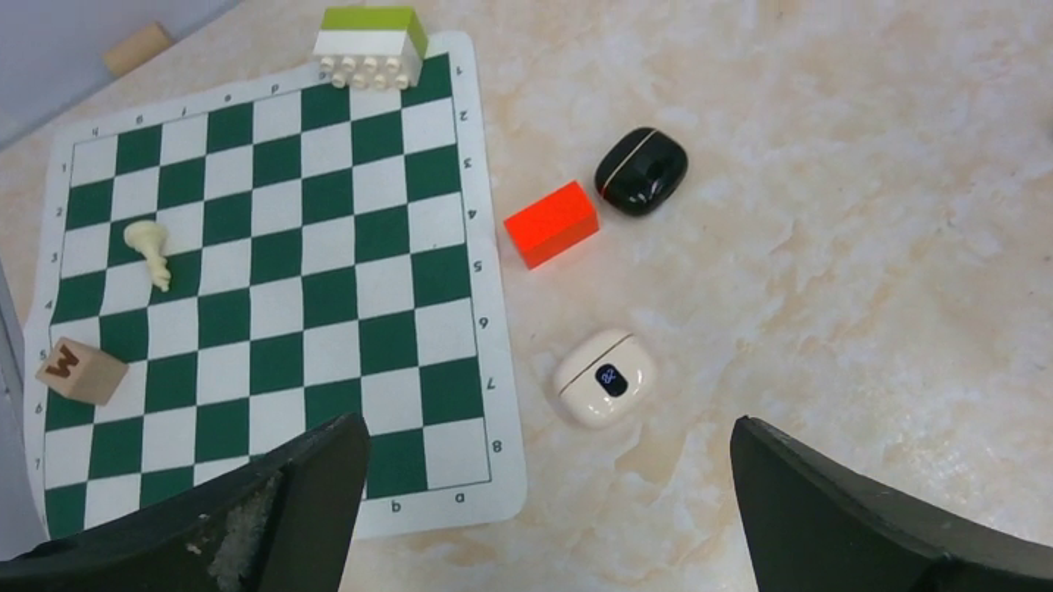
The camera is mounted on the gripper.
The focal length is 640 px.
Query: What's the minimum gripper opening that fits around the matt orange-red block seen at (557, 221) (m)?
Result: 0.031 m
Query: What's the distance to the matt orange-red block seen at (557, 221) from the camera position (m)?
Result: 0.365 m
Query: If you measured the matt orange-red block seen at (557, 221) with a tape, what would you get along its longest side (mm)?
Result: 50 mm
